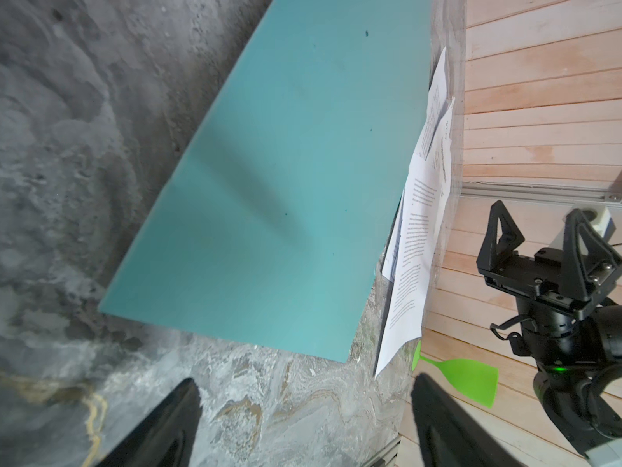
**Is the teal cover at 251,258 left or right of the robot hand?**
Left!

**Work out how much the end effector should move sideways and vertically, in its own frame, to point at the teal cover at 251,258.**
It's 0.9 inches to the left and 1.1 inches up.

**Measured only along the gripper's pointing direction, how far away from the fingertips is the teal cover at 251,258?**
1.6 inches in the pointing direction.

